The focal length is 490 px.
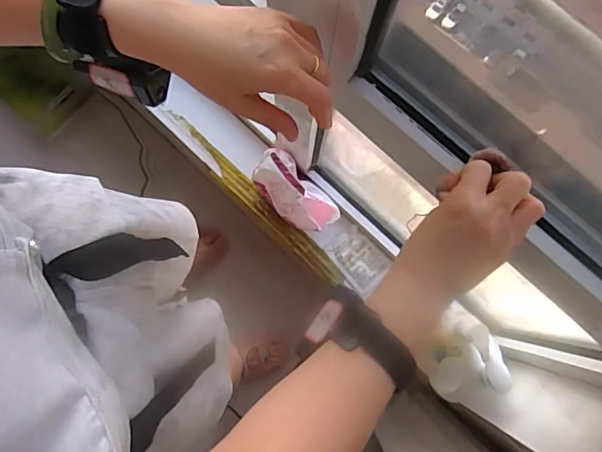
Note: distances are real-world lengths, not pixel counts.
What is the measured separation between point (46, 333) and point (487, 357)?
0.59 m

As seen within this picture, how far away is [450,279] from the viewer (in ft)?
1.29

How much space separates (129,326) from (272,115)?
0.712ft

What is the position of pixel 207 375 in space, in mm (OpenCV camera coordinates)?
(-118, 186, 630)

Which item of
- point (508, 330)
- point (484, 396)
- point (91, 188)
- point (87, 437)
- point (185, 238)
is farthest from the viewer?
point (508, 330)

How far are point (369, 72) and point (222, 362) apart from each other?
17.33 inches

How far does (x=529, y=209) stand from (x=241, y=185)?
2.296 ft

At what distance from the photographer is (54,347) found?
0.27 metres

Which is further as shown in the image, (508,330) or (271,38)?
(508,330)

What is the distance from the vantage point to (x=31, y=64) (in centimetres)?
137.0

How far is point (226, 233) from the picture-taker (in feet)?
4.41

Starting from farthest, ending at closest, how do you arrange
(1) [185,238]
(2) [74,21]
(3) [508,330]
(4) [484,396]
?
(3) [508,330] → (4) [484,396] → (1) [185,238] → (2) [74,21]

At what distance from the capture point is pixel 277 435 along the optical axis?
0.31 m

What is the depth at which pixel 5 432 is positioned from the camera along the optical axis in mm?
212

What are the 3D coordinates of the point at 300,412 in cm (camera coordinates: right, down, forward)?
(-0.1, 11.7, 32.2)

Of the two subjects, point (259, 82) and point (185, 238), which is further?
point (185, 238)

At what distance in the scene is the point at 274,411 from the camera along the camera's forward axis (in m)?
0.33

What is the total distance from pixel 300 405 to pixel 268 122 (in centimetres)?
19.8

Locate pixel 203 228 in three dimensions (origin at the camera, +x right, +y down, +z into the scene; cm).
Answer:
(-26.5, 0.5, 134.8)

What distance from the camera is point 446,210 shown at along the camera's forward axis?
380mm

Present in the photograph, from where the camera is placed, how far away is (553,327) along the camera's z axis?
84.1 cm

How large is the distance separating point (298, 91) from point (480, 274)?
19.8 cm

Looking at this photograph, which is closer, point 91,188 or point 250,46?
point 250,46
